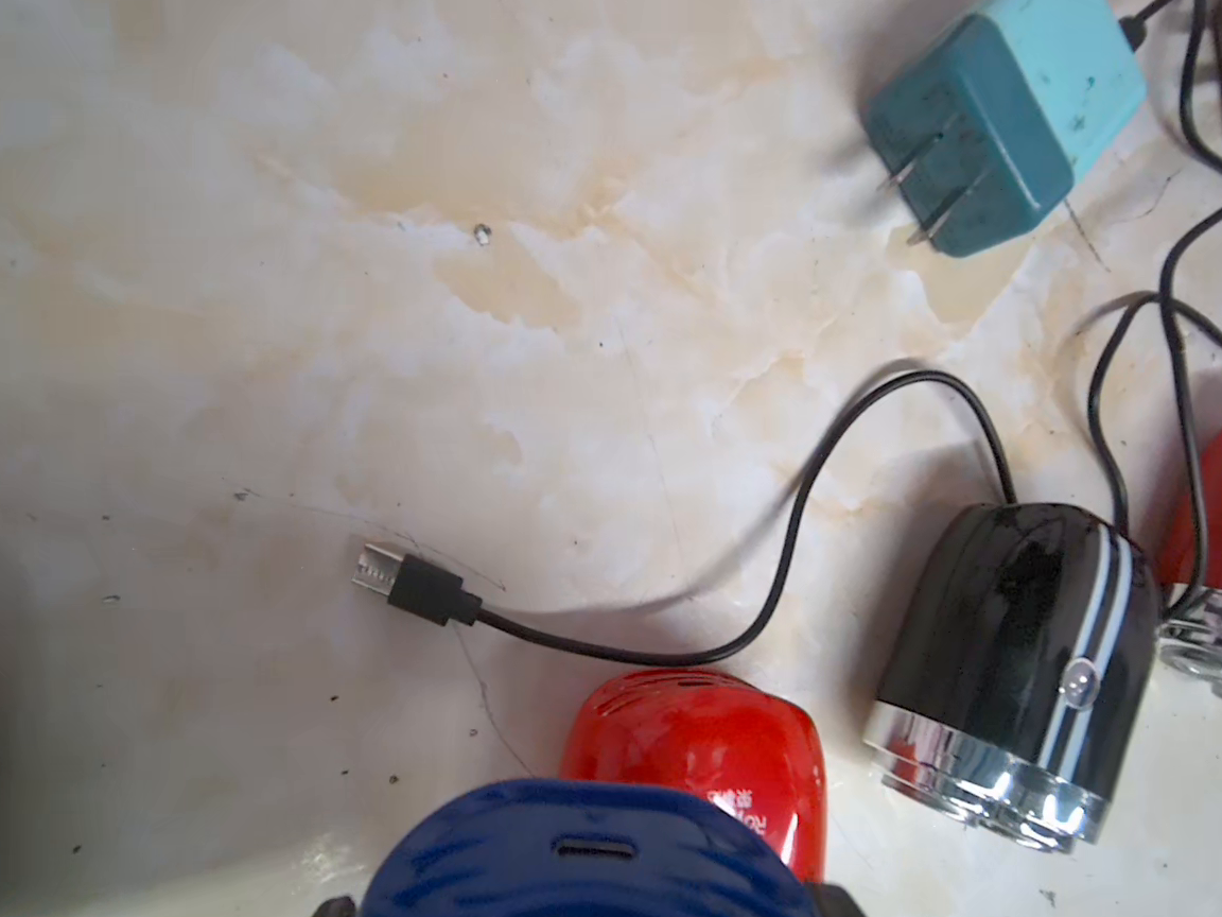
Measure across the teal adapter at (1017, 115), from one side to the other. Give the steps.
Real span ≈ 4.0 cm
Edge pixels: (943, 34), (1077, 181)
Span in the image = √((1077 − 943)² + (181 − 34)²) = 199 px
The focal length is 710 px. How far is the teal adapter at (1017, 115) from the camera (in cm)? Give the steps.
Distance = focal length × real span / span in the image = 710 × 4.0 / 199 = 14.3 cm
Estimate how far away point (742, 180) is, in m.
0.156
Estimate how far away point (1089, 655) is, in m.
0.149
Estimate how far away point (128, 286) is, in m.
0.125
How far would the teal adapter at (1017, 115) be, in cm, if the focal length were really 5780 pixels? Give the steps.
Distance = focal length × real span / span in the image = 5780 × 4.0 / 199 = 116.2 cm
